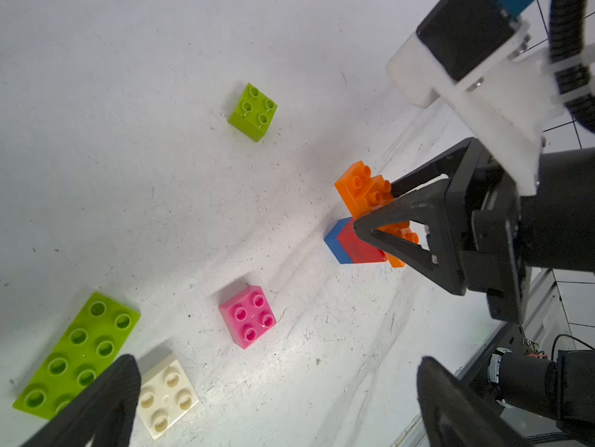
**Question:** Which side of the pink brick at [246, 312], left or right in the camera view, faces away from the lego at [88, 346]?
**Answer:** right

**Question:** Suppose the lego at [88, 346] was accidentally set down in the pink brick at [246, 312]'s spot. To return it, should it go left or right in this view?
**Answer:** left

